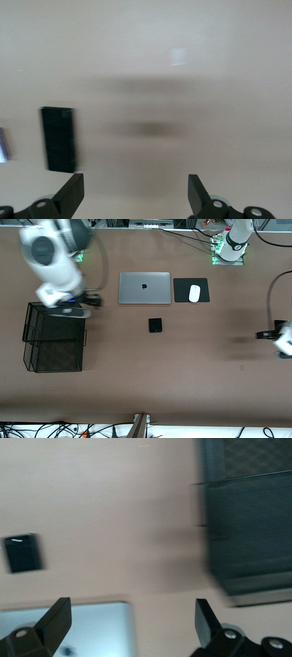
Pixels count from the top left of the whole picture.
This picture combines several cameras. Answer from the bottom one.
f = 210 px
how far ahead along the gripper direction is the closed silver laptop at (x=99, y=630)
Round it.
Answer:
Approximately 31 centimeters.
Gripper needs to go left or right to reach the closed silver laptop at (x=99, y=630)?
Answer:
Left for the closed silver laptop at (x=99, y=630).
